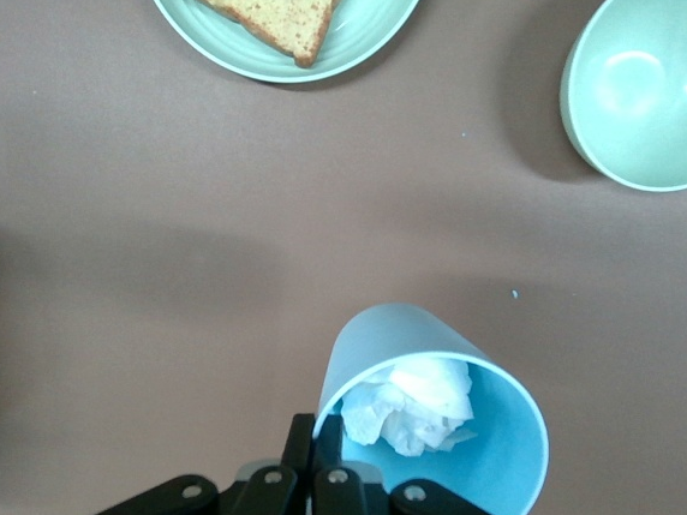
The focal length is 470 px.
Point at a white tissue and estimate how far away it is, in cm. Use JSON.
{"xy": [412, 403], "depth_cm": 18.0}
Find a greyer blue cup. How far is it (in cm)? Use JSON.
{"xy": [495, 468], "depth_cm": 16.8}
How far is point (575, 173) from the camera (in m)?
0.35
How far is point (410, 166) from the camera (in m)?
0.35
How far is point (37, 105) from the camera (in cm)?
34.4
